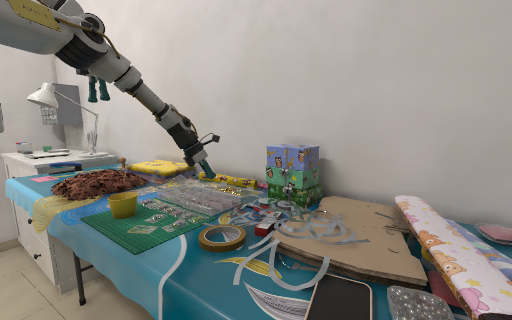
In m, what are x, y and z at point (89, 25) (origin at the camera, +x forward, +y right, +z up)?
(0.519, -0.373, 0.301)

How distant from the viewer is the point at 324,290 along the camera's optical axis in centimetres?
33.2

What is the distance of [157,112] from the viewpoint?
68.9 cm

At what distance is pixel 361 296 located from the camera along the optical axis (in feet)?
1.05

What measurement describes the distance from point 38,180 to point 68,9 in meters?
0.86

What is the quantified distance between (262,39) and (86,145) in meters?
1.80

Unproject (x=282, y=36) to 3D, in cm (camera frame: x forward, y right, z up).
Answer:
(78.4, 9.0, 41.8)

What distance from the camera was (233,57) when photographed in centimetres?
91.4

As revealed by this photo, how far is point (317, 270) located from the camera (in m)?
0.39

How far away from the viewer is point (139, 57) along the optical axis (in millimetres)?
1292

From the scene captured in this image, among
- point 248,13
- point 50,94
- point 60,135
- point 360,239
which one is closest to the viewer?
point 360,239

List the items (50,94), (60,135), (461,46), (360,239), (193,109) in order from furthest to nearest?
(60,135), (50,94), (193,109), (461,46), (360,239)

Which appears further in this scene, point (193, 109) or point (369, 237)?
point (193, 109)

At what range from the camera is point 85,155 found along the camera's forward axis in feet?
4.86

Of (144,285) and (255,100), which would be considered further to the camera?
(255,100)

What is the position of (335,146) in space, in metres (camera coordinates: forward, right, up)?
(0.728, 0.250, 0.042)

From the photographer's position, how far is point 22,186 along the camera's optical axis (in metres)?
0.98

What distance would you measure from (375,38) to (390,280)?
23.41 inches

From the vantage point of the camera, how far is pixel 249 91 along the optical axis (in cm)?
89.1

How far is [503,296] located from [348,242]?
20.6 centimetres

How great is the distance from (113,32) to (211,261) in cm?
159.8

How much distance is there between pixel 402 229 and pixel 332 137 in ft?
1.09
